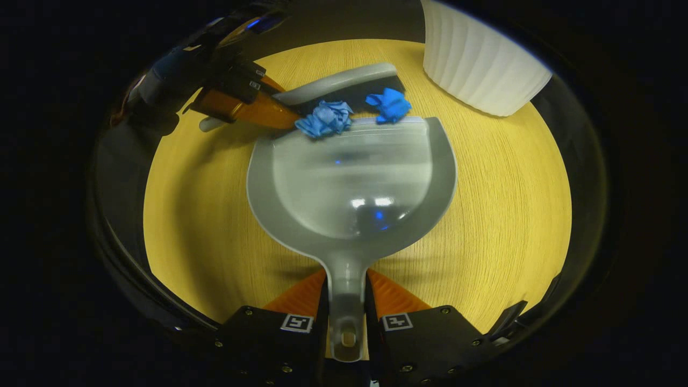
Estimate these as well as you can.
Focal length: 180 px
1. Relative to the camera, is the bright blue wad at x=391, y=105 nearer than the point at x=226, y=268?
Yes.
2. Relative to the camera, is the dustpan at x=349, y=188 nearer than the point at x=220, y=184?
Yes.
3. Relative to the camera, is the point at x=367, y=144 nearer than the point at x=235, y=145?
Yes.
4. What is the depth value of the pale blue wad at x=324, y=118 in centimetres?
13.8
